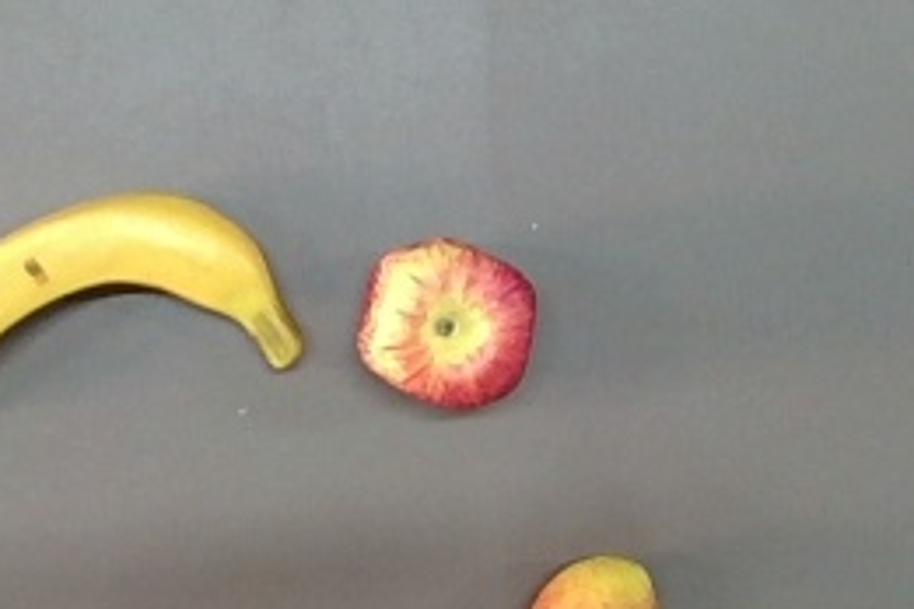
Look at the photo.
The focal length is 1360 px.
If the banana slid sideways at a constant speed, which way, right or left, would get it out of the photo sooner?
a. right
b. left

b. left

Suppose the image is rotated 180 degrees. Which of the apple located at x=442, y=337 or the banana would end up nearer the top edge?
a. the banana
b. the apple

b. the apple

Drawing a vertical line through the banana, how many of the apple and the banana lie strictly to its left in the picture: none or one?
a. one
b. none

b. none

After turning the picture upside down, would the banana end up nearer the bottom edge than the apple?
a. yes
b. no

a. yes

